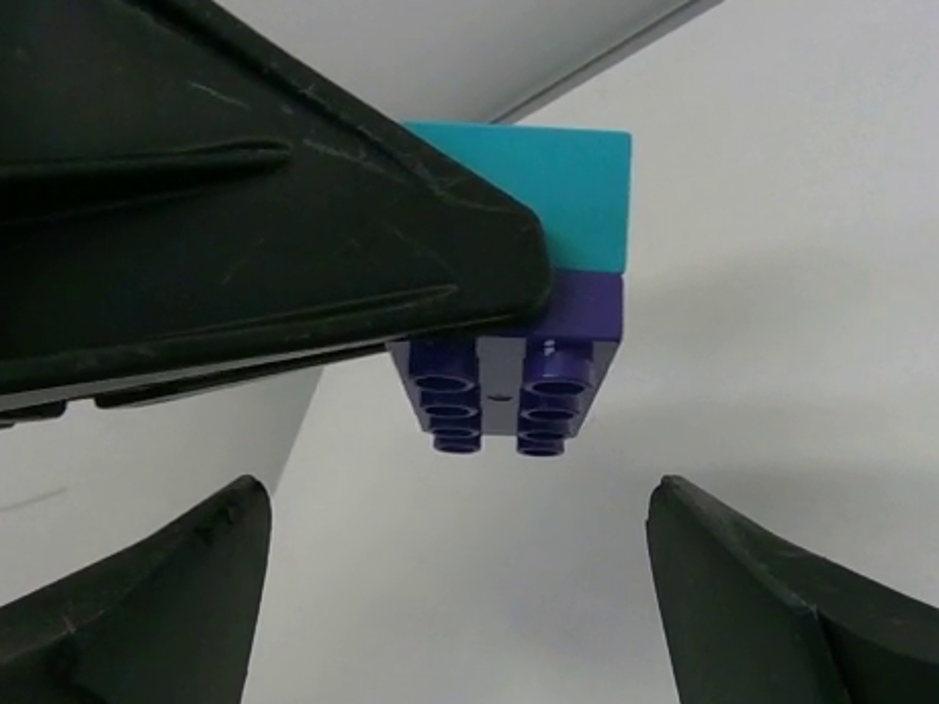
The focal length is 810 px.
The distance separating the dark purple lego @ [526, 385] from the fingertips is 4 centimeters.
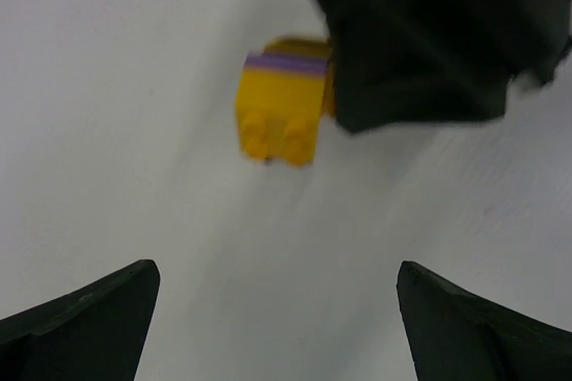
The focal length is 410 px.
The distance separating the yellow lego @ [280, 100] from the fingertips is 6 centimeters.
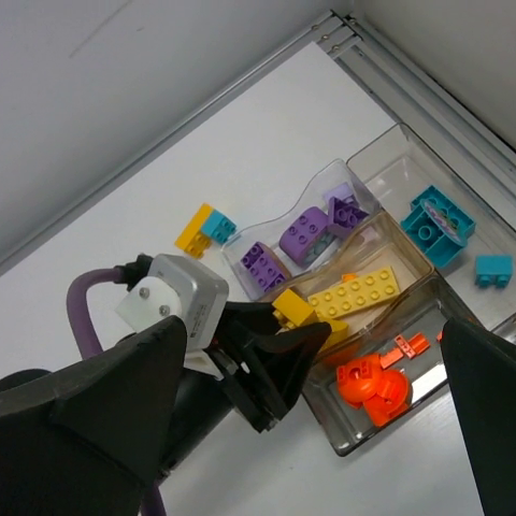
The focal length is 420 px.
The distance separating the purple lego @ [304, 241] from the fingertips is 30 centimeters.
